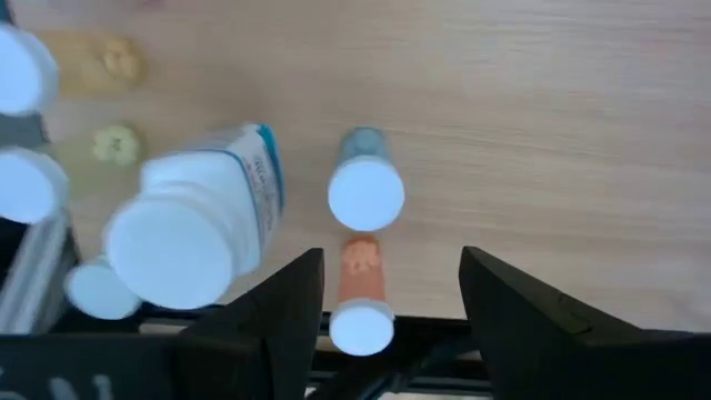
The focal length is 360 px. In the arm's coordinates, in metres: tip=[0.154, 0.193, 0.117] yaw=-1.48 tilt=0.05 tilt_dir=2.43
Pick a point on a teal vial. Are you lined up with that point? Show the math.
Teal vial: pixel (364, 195)
Where the gripper would land: (391, 228)
Gap right in the picture ≈ -0.010 m
Gap up in the picture ≈ 0.013 m
Picture right, in the arm's axes = (cos(yaw), sin(yaw)) = (cos(-1.48), sin(-1.48)) = (0.091, -0.996)
Picture up, in the arm's axes = (-sin(yaw), cos(yaw)) = (0.996, 0.091)
Move = gap right × picture right + gap up × picture up = -0.010 × (0.091, -0.996) + 0.013 × (0.996, 0.091) = (0.012, 0.011) m
Goal = tip + move = (0.154, 0.193) + (0.012, 0.011) = (0.166, 0.204) m
Distance to move = √(0.012² + 0.011²) = 0.016 m
Lined up (within 0.02 m)? 0.016 < 0.02, so yes
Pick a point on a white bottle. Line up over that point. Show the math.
White bottle: pixel (196, 232)
Where the gripper would land: (391, 228)
Gap right in the picture ≈ -0.061 m
Gap up in the picture ≈ 0.009 m
Picture right, in the arm's axes = (cos(yaw), sin(yaw)) = (cos(-1.48), sin(-1.48)) = (0.091, -0.996)
Picture up, in the arm's axes = (-sin(yaw), cos(yaw)) = (0.996, 0.091)
Move = gap right × picture right + gap up × picture up = -0.061 × (0.091, -0.996) + 0.009 × (0.996, 0.091) = (0.003, 0.062) m
Goal = tip + move = (0.154, 0.193) + (0.003, 0.062) = (0.157, 0.255) m
Distance to move = √(0.003² + 0.062²) = 0.062 m
Lined up already (within 0.02 m)? 0.062 ≥ 0.02, so no
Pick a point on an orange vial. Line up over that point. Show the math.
Orange vial: pixel (360, 267)
Where the gripper would land: (391, 228)
Gap right in the picture ≈ -0.013 m
Gap up in the picture ≈ -0.043 m
Picture right, in the arm's axes = (cos(yaw), sin(yaw)) = (cos(-1.48), sin(-1.48)) = (0.091, -0.996)
Picture up, in the arm's axes = (-sin(yaw), cos(yaw)) = (0.996, 0.091)
Move = gap right × picture right + gap up × picture up = -0.013 × (0.091, -0.996) + (-0.043) × (0.996, 0.091) = (-0.044, 0.009) m
Goal = tip + move = (0.154, 0.193) + (-0.044, 0.009) = (0.110, 0.202) m
Distance to move = √((-0.044)² + 0.009²) = 0.045 m
Lined up already (within 0.02 m)? 0.045 ≥ 0.02, so no
